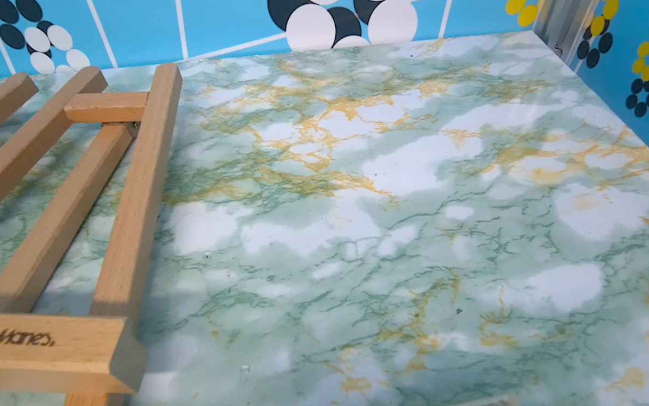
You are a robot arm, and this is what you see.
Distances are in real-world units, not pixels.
Query: Distance between the point at (356, 207) and the point at (357, 321) please
Result: 7.5 cm.
Query: distance camera the point at (62, 183)
Result: 25.7 cm.
Query: what is distance of the point at (552, 339) to the camera
Result: 17.6 cm.
